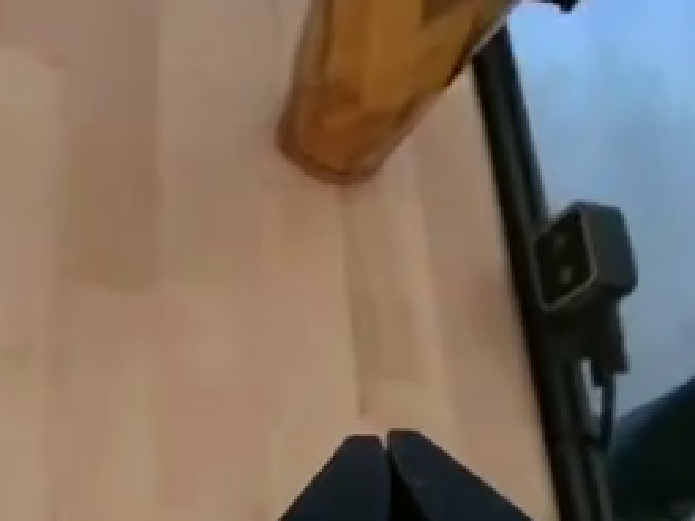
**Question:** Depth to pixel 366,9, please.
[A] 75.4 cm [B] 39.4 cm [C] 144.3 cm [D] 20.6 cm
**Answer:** [B] 39.4 cm

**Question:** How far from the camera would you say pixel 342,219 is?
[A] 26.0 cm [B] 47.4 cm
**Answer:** [B] 47.4 cm

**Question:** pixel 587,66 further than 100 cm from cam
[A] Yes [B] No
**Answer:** [A] Yes

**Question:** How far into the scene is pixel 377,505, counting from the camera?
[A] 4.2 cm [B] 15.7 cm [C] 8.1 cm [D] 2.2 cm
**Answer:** [C] 8.1 cm

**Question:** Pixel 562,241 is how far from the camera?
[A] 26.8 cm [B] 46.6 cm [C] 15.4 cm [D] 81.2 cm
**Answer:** [B] 46.6 cm

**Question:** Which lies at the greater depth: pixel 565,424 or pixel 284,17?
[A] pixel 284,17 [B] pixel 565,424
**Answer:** [A] pixel 284,17

